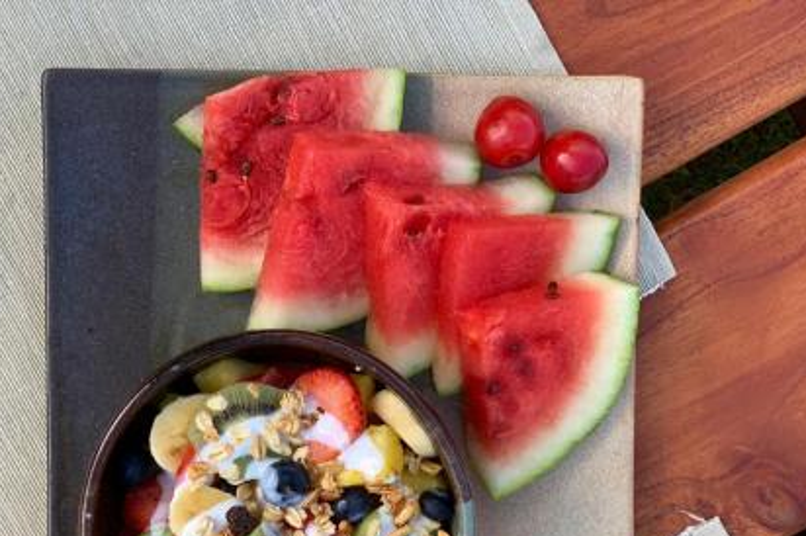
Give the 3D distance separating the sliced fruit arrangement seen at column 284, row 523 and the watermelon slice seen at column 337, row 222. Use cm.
12.6 cm.
